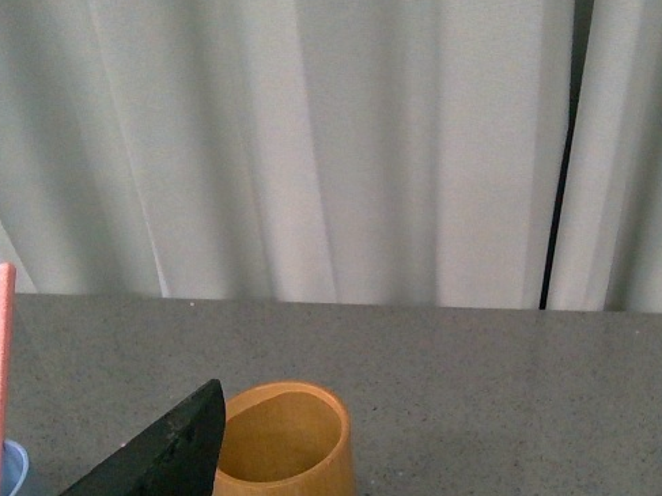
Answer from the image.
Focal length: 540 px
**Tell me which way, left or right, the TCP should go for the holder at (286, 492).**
left

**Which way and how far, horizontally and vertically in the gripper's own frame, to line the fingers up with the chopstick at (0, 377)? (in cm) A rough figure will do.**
left: 24 cm, then down: 14 cm

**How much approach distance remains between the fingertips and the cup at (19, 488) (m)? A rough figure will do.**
0.12 m

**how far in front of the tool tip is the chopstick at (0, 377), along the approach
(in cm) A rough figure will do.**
16 cm

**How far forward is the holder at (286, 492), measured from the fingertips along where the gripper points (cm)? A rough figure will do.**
10 cm

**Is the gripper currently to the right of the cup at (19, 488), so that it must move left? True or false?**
true

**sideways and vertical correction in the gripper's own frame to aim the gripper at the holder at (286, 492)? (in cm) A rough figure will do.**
left: 6 cm, then down: 15 cm

